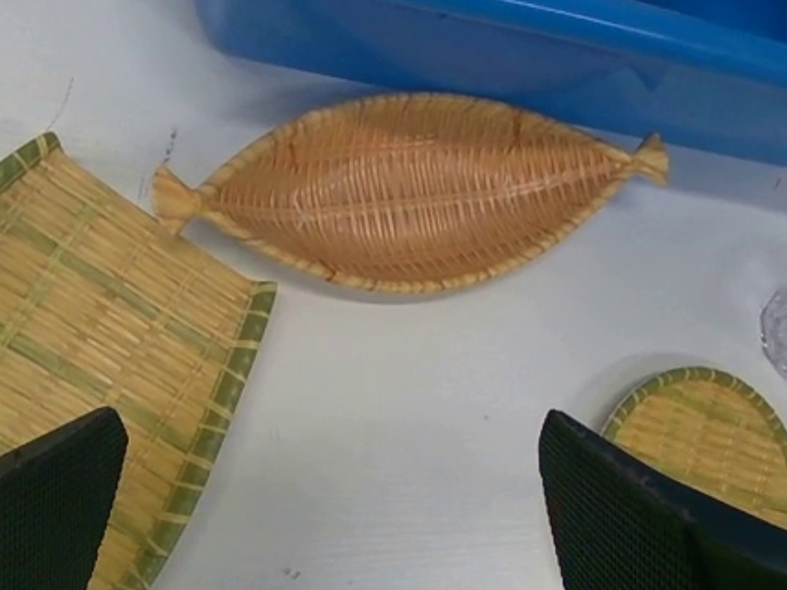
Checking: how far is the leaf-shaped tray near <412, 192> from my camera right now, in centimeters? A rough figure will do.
I'd estimate 40cm.

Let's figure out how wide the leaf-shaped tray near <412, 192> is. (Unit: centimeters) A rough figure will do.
Probably around 11cm.

